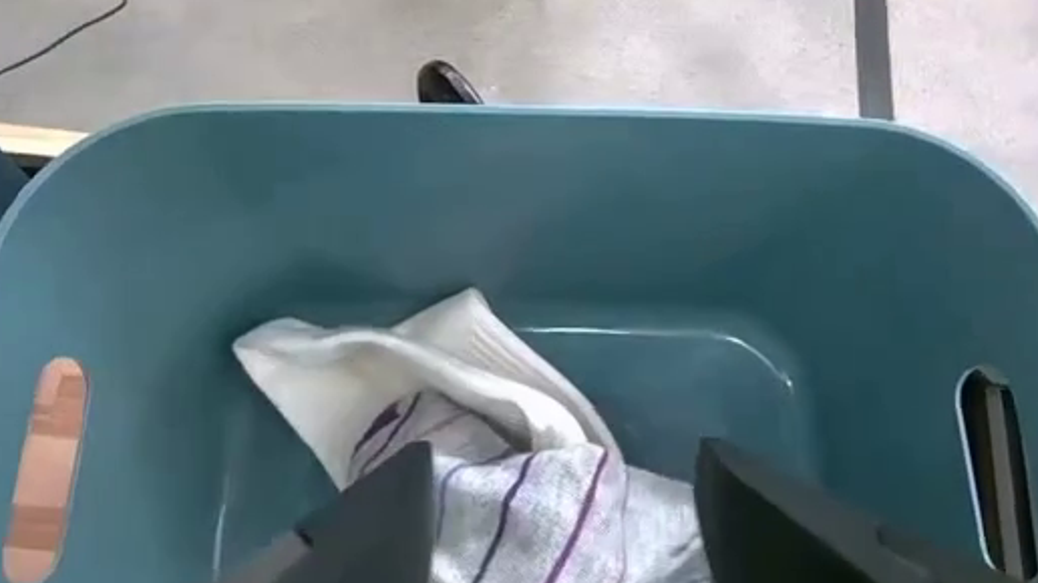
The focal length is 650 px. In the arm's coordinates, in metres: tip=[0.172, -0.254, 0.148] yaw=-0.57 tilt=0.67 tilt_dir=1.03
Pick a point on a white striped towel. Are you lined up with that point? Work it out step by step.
White striped towel: pixel (501, 515)
Spot straight below the gripper: (554, 511)
Offset right in the picture ≈ -0.017 m
Offset up in the picture ≈ -0.001 m
Picture right, in the arm's axes = (cos(yaw), sin(yaw)) = (cos(-0.57), sin(-0.57)) = (0.842, -0.540)
Picture up, in the arm's axes = (-sin(yaw), cos(yaw)) = (0.540, 0.842)
Move = offset right × picture right + offset up × picture up = -0.017 × (0.842, -0.540) + (-0.001) × (0.540, 0.842) = (-0.015, 0.008) m
Goal = tip + move = (0.172, -0.254) + (-0.015, 0.008) = (0.157, -0.246) m
Distance to move = √((-0.015)² + 0.008²) = 0.017 m
Lined up (within 0.02 m)? 0.017 < 0.02, so yes
